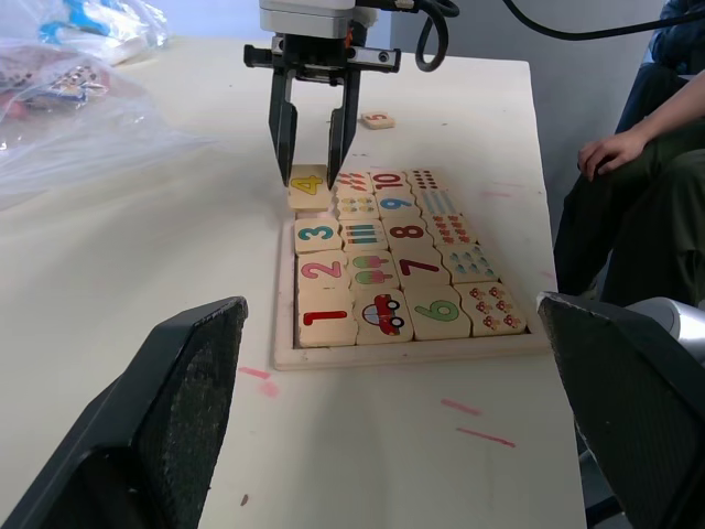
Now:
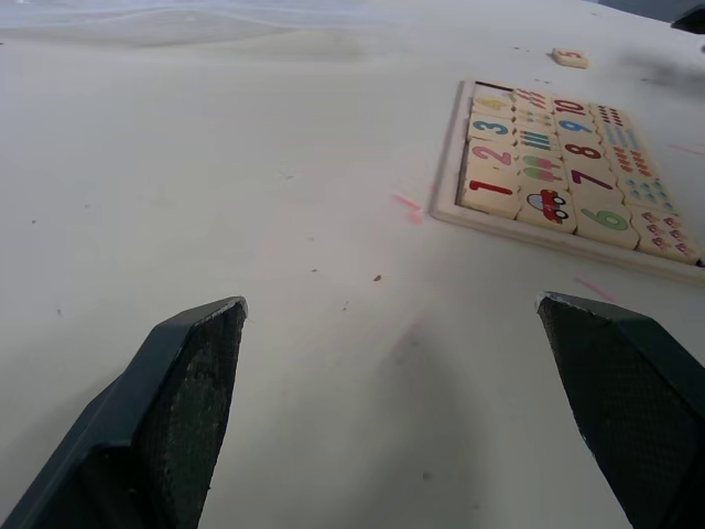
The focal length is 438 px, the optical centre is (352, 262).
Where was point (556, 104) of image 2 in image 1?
[375, 180]
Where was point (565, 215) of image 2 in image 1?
[401, 321]
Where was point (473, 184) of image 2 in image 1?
[307, 318]
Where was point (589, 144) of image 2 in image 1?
[411, 221]
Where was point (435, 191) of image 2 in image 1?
[272, 337]
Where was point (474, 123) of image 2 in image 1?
[299, 234]
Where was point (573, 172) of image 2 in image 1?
[401, 262]
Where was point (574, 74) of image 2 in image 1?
[386, 137]
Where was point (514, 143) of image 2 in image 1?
[342, 246]
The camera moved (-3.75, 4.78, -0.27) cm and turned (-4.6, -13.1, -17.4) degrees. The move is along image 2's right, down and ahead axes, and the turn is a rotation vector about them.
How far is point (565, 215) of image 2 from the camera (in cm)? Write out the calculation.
Same point in image 1: (401, 321)
Lens distortion: small
With the camera's turn undone = (401, 321) rotated by (4.6, 13.1, 17.4) degrees = (489, 316)
Disparity in y = 316 - 215 = 101 px
Pixels from centre = 316 - 262 = 54 px
Depth = (focal length * move down - pixels from centre * move ahead) / disparity = (438 * 4.78 - 54 * (-0.27)) / 101 = (2093.64 - (-14.58)) / 101 = 2108.22 / 101 = 20.9 cm
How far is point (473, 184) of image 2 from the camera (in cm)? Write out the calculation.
Same point in image 1: (307, 318)
Lens distortion: small
With the camera's turn undone = (307, 318) rotated by (4.6, 13.1, 17.4) degrees = (397, 282)
Disparity in y = 282 - 184 = 98 px
Pixels from centre = 282 - 262 = 20 px
Depth = (focal length * move down - pixels from centre * move ahead) / disparity = (438 * 4.78 - 20 * (-0.27)) / 98 = (2093.64 - (-5.4)) / 98 = 2099.04 / 98 = 21.4 cm
